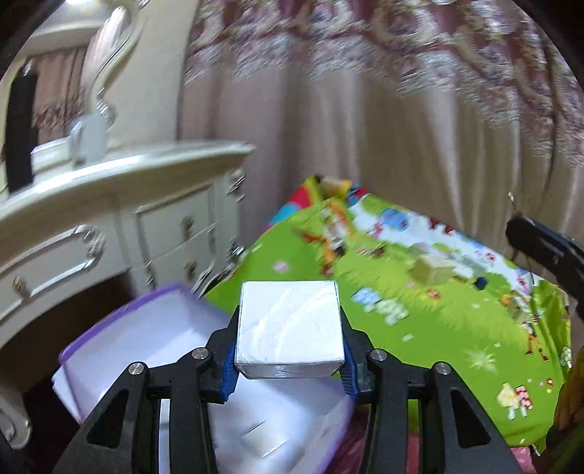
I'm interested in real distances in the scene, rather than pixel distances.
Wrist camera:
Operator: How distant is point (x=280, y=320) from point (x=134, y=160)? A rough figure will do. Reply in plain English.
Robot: About 34 cm.
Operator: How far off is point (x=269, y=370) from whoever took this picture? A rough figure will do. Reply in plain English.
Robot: Point (x=269, y=370) sits about 8 cm away.
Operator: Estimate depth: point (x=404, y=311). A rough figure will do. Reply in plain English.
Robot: Point (x=404, y=311) sits about 34 cm away.
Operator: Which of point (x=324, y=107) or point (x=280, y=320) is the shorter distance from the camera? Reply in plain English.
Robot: Point (x=280, y=320), I think.
